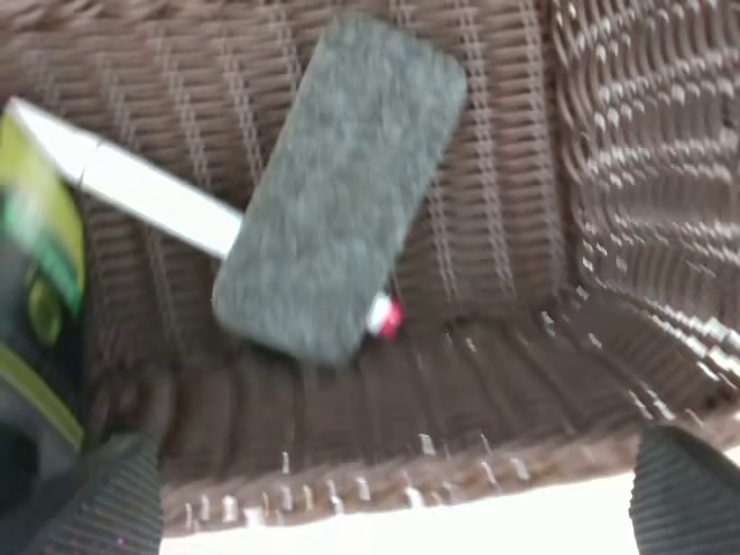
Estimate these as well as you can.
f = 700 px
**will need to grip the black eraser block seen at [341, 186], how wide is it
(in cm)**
~5.0 cm

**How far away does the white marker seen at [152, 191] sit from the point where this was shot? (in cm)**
~23.1 cm

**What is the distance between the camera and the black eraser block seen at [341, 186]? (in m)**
~0.224 m

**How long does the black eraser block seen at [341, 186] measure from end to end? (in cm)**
~11.0 cm

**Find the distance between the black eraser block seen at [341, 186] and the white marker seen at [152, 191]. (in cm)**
~6.3 cm

